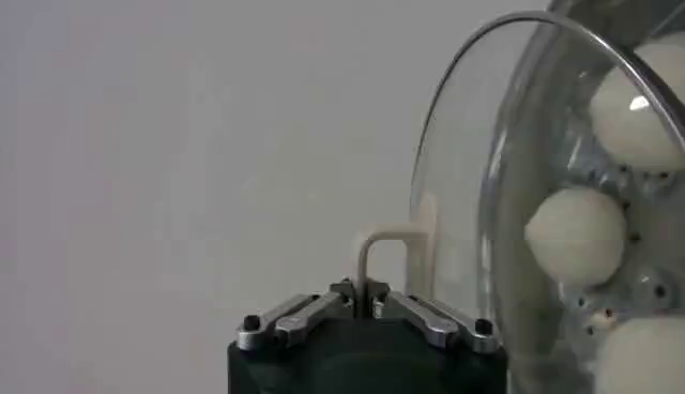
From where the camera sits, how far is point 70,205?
512 mm

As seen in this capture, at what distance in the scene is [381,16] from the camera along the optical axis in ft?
1.568

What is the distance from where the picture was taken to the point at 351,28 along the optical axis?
1.574ft

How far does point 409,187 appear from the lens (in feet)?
1.617

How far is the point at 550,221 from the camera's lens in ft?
0.866

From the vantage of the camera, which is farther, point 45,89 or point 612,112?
point 45,89

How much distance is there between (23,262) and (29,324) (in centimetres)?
9.4

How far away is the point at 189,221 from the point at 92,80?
0.242 metres

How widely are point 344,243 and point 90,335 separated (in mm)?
405

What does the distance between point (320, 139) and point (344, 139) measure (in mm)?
33

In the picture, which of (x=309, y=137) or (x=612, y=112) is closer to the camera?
(x=612, y=112)

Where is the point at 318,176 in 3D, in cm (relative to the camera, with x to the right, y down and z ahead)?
(-3.0, -3.0, 49.5)

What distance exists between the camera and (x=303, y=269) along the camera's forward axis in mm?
507

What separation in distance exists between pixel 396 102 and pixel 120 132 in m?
0.394

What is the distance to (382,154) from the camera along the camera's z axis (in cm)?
49.0

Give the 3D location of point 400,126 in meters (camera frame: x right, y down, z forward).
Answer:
(0.084, -0.097, 0.487)

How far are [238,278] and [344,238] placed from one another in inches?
6.51

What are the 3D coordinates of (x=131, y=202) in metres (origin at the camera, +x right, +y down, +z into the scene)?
(-0.302, 0.008, 0.508)

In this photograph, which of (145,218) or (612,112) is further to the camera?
(145,218)

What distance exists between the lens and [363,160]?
49.2 cm

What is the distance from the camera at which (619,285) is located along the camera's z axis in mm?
239
